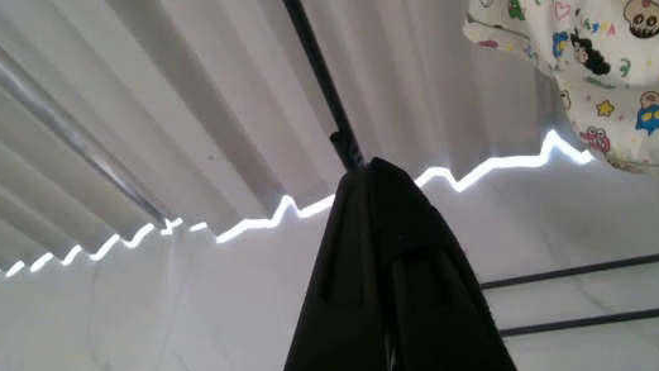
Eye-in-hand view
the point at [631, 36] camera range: 49.7 centimetres
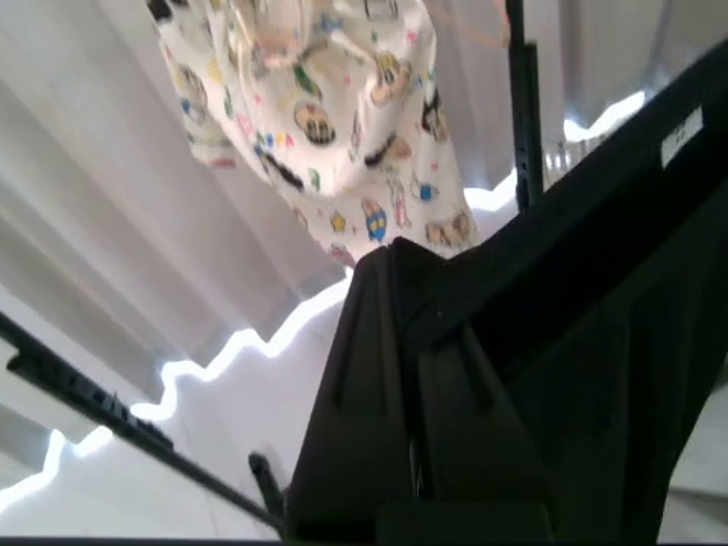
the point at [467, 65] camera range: 116.2 centimetres
